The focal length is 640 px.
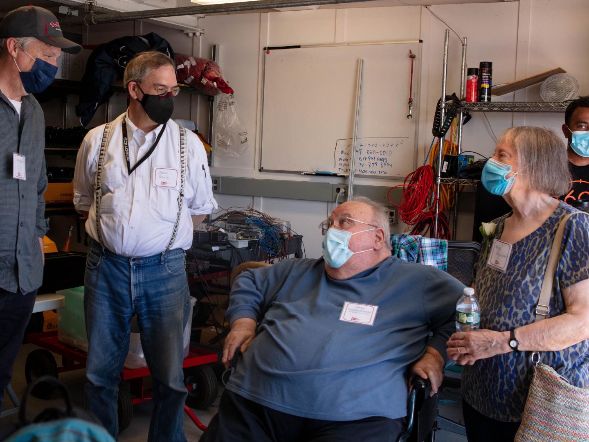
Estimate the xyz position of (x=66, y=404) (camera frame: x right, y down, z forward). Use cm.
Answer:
(-37, 30, 101)

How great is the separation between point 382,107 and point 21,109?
302cm

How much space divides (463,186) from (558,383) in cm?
293

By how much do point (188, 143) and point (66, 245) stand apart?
327 cm

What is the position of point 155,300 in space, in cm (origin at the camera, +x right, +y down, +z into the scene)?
(-55, 31, 248)

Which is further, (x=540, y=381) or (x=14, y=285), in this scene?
(x=14, y=285)

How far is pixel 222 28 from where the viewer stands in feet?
17.5

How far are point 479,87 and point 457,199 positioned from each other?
0.78m

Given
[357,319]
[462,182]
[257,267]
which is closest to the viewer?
[357,319]

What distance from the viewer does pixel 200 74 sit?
500 centimetres

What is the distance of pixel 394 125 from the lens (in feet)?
15.4

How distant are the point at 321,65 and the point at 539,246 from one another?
3389 mm

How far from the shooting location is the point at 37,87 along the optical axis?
2181 millimetres

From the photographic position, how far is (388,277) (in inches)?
84.1

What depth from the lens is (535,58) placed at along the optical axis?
4297 mm

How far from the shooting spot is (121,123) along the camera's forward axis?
2.55 m

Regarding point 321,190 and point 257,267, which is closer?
point 257,267

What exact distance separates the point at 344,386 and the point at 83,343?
1903mm

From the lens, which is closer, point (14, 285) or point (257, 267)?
point (14, 285)

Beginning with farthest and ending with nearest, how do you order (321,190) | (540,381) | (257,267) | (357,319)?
(321,190) → (257,267) → (357,319) → (540,381)

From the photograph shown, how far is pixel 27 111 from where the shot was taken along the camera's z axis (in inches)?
88.3

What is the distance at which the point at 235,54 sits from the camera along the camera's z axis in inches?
208

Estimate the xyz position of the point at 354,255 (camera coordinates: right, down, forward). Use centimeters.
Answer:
(20, 12, 216)
